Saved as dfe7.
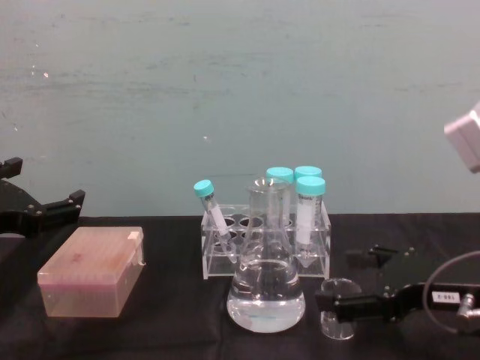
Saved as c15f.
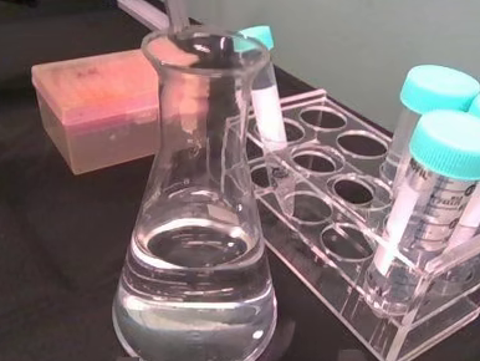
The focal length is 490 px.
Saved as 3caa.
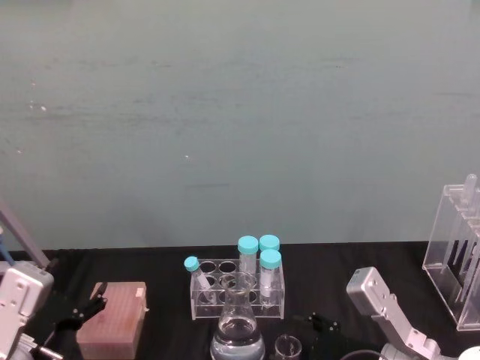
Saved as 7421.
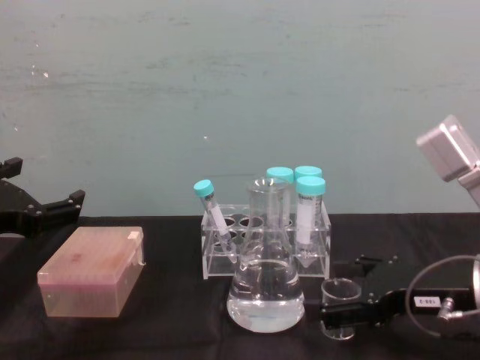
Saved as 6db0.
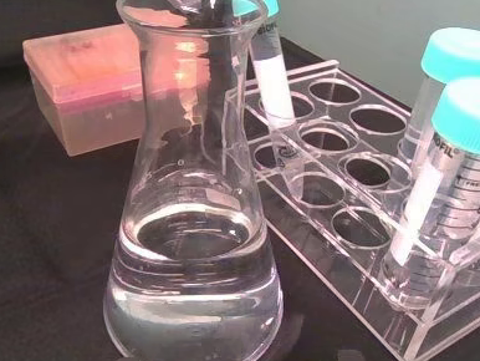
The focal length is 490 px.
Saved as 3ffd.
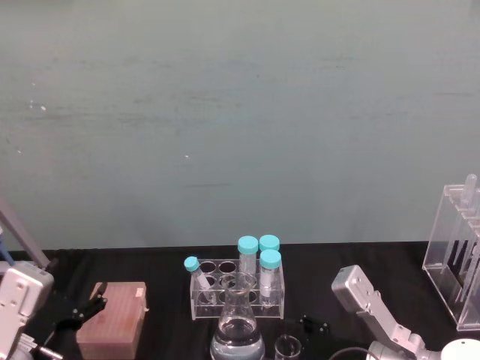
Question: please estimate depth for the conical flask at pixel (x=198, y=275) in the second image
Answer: 210mm

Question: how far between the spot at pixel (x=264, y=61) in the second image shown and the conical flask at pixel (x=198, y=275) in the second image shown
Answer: 95mm

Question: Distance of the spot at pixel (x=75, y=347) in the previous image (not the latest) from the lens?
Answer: 221mm

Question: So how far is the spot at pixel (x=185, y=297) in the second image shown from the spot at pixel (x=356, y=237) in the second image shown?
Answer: 114mm

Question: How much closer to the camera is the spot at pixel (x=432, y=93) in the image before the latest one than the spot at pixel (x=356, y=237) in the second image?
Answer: 63mm

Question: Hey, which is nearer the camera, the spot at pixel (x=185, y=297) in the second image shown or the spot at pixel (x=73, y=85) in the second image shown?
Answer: the spot at pixel (x=185, y=297) in the second image shown

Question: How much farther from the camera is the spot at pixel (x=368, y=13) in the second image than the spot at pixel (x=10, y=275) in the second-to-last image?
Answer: 492mm

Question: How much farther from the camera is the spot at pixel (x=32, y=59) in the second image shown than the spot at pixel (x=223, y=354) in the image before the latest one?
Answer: 313mm

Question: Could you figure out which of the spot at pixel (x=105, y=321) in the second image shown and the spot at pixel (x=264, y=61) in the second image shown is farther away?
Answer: the spot at pixel (x=105, y=321) in the second image shown

